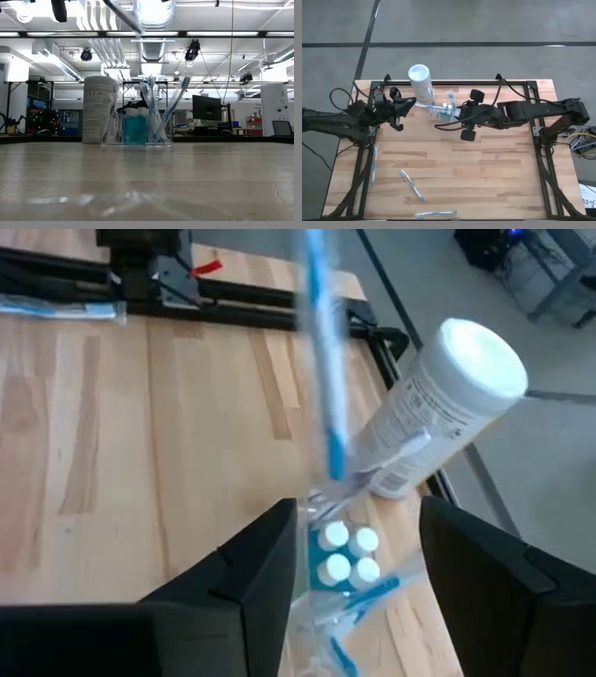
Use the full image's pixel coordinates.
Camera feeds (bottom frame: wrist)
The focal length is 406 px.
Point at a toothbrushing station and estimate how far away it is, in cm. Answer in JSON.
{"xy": [332, 564], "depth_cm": 34.3}
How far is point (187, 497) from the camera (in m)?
0.427
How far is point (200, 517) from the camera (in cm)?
42.1
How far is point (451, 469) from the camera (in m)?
1.847
